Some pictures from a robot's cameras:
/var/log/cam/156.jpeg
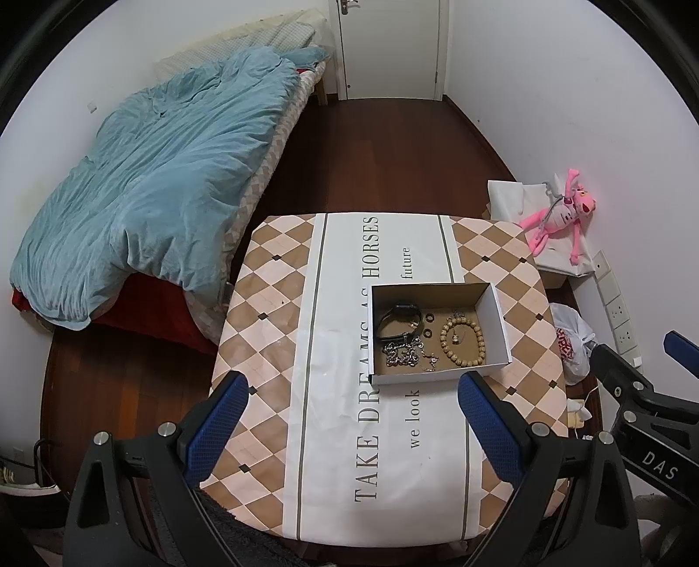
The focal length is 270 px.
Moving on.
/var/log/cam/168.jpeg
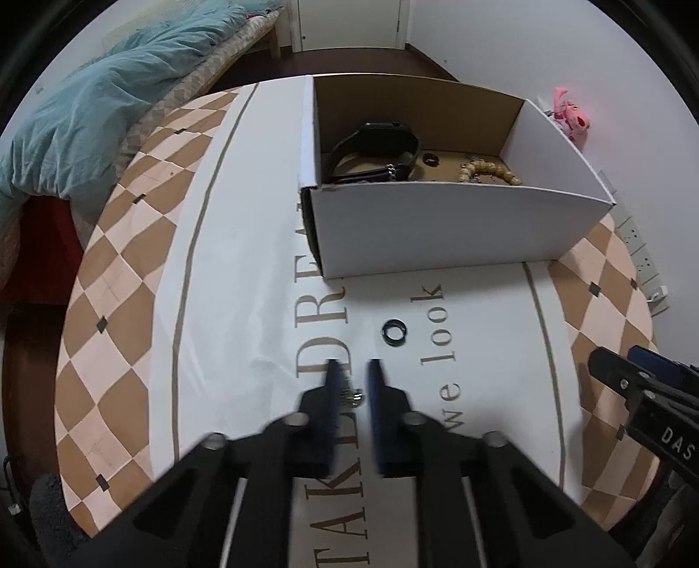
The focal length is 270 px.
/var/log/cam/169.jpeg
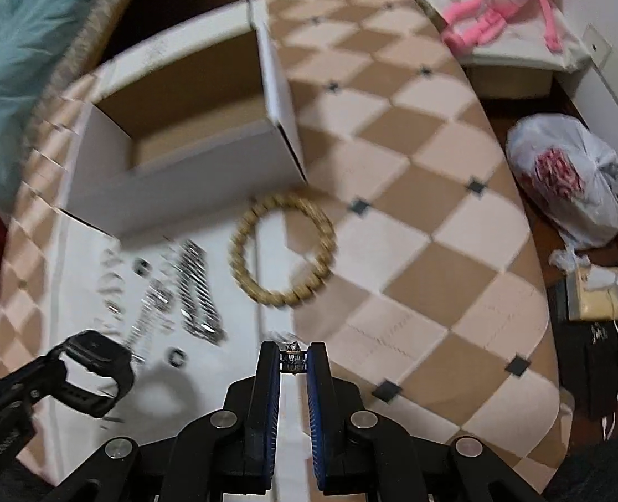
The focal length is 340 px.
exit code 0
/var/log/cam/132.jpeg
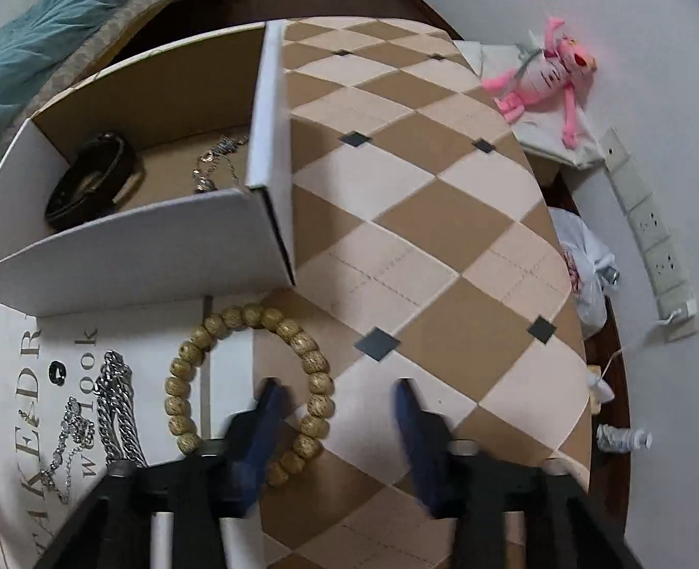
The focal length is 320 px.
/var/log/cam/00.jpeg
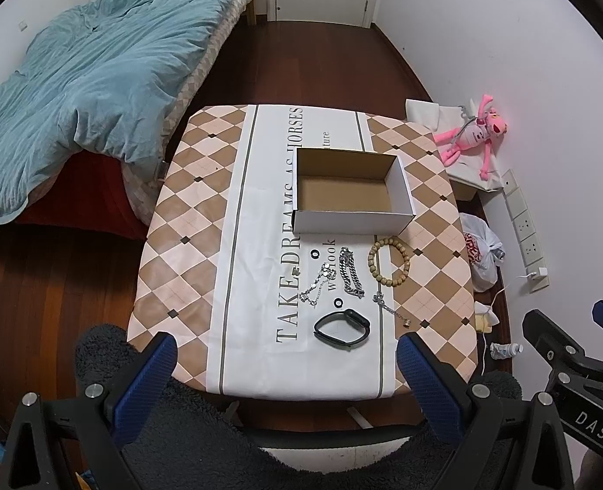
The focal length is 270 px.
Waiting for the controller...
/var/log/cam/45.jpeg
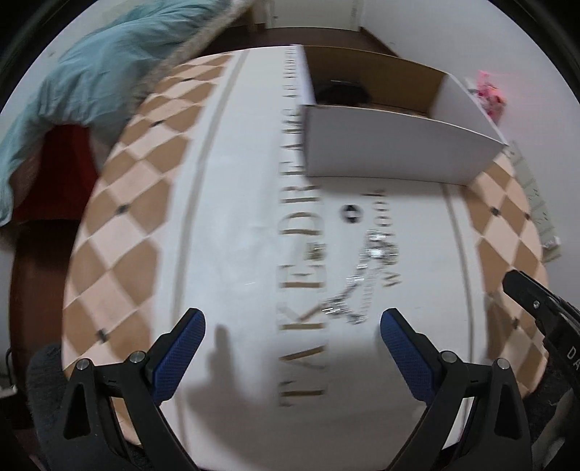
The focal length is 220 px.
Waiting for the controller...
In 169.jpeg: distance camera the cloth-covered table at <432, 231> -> The cloth-covered table at <432, 231> sits about 21.2 cm away.
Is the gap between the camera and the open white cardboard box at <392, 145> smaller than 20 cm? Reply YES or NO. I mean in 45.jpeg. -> YES
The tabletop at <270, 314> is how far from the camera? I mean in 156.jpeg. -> 41.9 cm from the camera.
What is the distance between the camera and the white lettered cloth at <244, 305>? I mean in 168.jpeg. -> Its depth is about 14.2 cm.
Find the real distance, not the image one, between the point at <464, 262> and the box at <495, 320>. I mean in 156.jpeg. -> I get 15.2 cm.
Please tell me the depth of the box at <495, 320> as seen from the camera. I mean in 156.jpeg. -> That's 32.8 cm.
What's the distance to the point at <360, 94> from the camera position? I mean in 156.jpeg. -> Roughly 189.0 cm.
